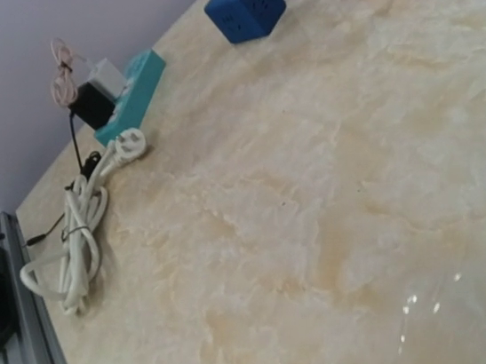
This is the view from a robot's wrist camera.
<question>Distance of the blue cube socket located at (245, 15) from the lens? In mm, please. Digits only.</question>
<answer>473</answer>
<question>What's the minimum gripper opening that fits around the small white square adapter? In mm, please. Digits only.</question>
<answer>47</answer>
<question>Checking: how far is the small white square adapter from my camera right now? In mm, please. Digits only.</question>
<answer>544</answer>
